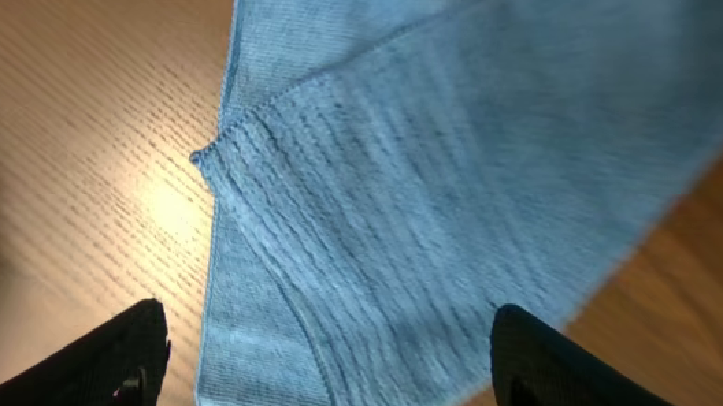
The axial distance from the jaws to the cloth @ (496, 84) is 4.1 in.
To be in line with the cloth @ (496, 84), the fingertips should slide 2.6 in right.
